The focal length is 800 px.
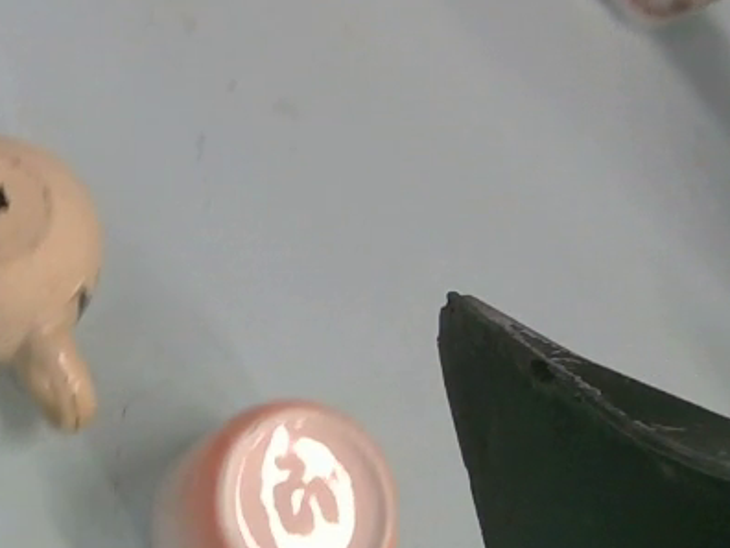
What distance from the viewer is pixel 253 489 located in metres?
0.30

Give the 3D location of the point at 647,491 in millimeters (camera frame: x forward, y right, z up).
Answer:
(89, 28, -22)

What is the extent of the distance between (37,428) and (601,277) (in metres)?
0.37

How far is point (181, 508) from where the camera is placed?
31.8 centimetres

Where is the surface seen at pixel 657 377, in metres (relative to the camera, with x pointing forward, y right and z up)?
(0.538, 0.176, -0.062)

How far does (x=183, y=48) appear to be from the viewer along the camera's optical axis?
1.563 ft

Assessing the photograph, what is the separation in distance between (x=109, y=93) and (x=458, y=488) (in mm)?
292

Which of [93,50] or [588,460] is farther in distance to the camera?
[93,50]

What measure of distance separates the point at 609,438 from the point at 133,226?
35.7cm

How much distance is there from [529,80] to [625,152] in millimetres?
86

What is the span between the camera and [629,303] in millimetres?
553

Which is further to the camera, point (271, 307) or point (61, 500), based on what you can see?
point (271, 307)

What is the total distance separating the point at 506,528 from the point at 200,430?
0.29 meters

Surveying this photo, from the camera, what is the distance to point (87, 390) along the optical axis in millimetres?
322

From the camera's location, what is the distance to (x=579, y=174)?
582 millimetres

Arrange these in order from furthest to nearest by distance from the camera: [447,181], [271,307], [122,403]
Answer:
[447,181] → [271,307] → [122,403]

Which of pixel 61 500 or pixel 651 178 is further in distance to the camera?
pixel 651 178

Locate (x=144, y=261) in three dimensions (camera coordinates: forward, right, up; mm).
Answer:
(411, -118, 7)

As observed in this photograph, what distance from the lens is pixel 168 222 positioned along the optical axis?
0.43m

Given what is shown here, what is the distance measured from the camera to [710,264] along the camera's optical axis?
23.70 inches

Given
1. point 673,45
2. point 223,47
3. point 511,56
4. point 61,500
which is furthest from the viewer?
point 673,45

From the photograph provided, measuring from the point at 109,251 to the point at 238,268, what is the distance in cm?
7.2

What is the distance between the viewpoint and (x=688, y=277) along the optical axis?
586 millimetres
